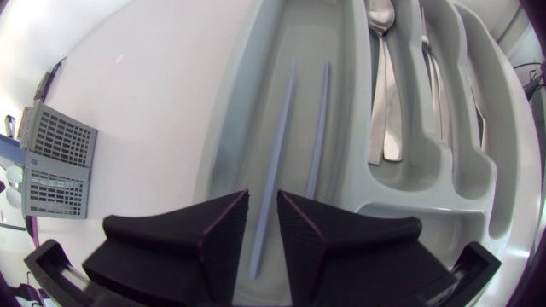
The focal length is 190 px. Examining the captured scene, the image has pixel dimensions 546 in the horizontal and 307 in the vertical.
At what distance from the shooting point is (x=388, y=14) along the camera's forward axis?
143 mm

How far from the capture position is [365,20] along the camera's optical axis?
107 mm

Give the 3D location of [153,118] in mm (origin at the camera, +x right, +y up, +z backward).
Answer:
(-124, 27, -189)

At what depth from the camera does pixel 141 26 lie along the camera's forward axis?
264 millimetres

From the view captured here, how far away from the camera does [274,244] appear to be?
0.132m

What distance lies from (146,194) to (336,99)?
20.2 centimetres

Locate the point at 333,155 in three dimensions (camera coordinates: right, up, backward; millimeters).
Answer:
(50, -9, -137)

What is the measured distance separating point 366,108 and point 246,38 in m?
0.092

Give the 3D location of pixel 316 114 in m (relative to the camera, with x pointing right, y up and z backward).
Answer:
(0.042, 0.023, -0.152)

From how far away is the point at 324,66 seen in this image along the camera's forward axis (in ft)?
0.528

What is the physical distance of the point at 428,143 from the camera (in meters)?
0.097

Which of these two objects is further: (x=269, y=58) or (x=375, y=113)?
(x=269, y=58)

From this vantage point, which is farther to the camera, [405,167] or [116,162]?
[116,162]

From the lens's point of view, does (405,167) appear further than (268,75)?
No

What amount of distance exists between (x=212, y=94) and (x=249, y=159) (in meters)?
0.076

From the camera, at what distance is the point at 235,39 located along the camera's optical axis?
193mm

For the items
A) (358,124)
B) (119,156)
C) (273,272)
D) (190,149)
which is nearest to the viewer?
(358,124)

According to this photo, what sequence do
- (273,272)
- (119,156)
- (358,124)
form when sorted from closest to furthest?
(358,124) < (273,272) < (119,156)

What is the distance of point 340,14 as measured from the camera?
0.559 feet

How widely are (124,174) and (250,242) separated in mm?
164

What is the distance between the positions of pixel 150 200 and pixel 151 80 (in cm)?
14.7

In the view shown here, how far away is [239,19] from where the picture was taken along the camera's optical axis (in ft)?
0.663

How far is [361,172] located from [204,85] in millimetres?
162
